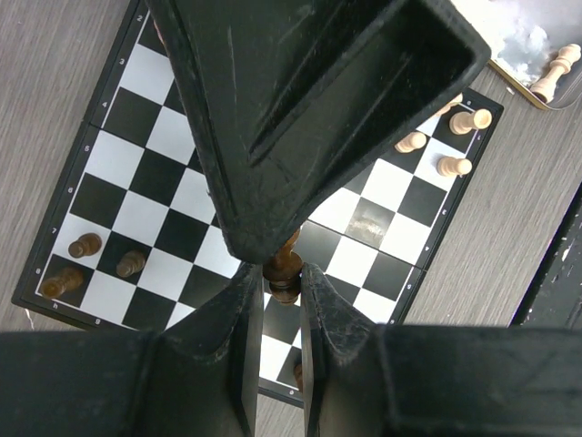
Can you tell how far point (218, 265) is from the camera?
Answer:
Point (218, 265) sits about 293 millimetres away.
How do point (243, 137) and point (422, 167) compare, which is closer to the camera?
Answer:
Going with point (243, 137).
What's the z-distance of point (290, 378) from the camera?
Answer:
311 millimetres or so.
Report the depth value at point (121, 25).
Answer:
Looks like 268 millimetres.
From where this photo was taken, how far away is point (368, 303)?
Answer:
I'd say 312 millimetres.
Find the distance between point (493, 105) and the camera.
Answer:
The camera is 307 millimetres from point (493, 105).
